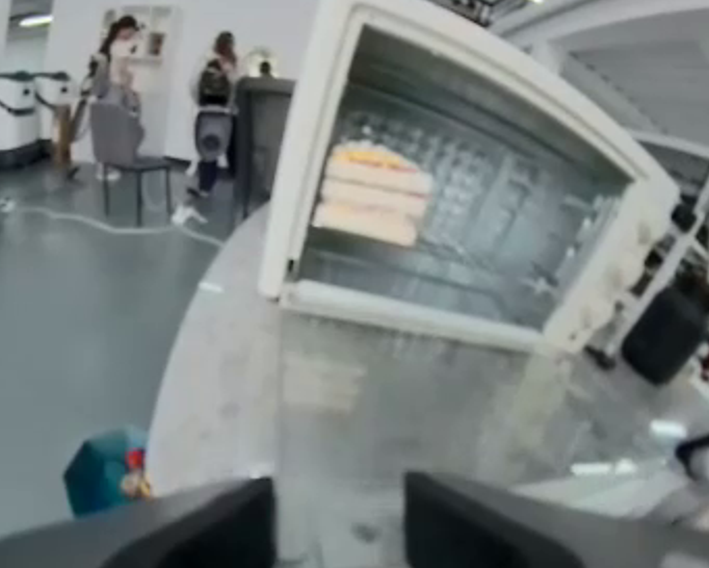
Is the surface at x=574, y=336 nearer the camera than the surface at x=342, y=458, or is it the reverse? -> The surface at x=342, y=458
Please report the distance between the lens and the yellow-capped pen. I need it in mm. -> No yellow-capped pen in view
